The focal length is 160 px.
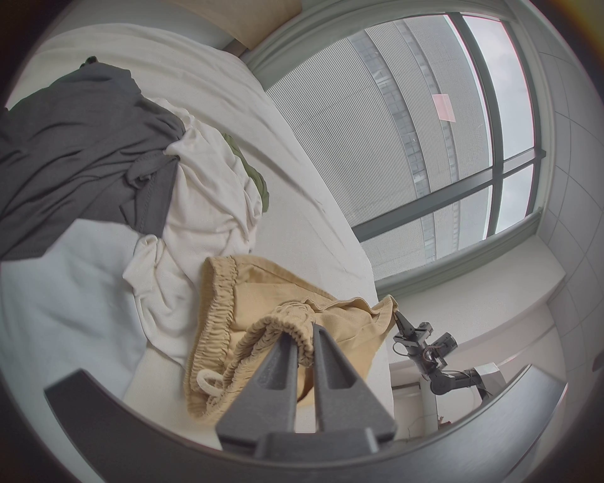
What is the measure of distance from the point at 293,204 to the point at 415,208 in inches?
49.85

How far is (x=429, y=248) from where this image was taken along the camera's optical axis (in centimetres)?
141.6

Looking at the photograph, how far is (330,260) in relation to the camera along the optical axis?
54.7cm

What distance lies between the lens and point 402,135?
912 mm

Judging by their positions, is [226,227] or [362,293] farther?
[362,293]

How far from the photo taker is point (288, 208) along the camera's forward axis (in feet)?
1.37

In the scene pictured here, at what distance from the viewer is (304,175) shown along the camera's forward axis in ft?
2.14

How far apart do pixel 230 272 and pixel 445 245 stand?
199.2 cm

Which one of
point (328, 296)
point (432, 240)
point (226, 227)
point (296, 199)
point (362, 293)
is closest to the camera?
point (226, 227)

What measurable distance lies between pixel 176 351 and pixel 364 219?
1512 mm

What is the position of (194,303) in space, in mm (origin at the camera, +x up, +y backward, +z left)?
(-60, -135, 104)

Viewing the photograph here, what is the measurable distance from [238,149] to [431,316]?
7.283 ft

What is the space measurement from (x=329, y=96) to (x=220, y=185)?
111.9 centimetres

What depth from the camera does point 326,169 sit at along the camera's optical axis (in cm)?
114.2

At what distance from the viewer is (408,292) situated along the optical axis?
172.5cm

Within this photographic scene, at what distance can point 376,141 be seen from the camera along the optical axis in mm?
974

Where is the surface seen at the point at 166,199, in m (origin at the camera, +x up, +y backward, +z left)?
(0.040, -0.124, 0.128)

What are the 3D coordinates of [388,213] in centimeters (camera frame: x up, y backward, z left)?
(26.1, -135.7, -79.1)

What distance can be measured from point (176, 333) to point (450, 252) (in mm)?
2184

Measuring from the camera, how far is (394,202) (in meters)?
1.27

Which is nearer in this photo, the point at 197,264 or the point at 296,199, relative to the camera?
the point at 197,264

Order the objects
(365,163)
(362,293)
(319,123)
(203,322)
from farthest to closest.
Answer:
(365,163) > (319,123) > (362,293) > (203,322)

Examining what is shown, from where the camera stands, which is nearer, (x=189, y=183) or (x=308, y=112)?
(x=189, y=183)
